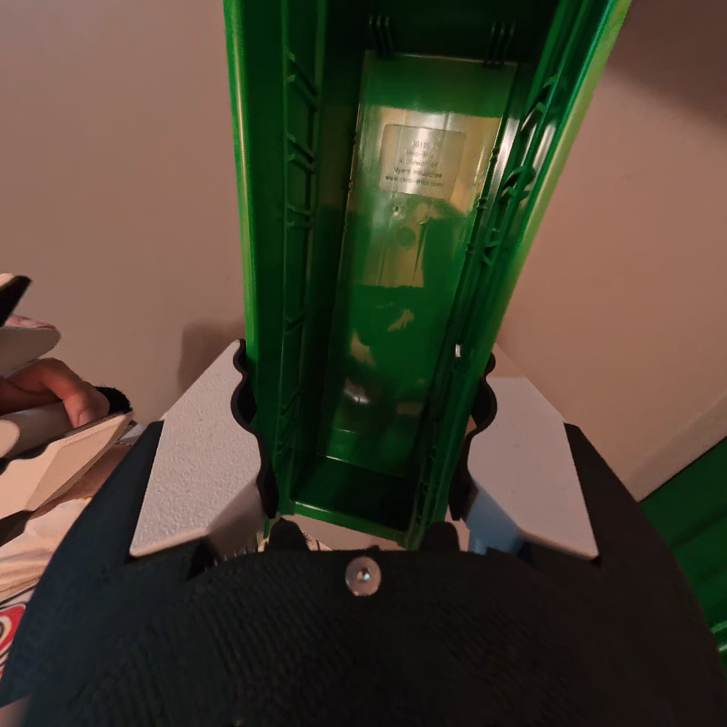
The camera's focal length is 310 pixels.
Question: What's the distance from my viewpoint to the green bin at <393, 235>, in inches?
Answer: About 6.8 inches

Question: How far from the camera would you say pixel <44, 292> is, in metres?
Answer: About 0.389 metres

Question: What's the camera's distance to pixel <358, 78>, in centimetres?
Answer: About 15.1 centimetres

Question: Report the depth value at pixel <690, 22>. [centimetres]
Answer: About 16.6 centimetres

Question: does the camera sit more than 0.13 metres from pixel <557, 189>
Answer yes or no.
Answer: Yes

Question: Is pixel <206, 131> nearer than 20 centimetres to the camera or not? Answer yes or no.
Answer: No

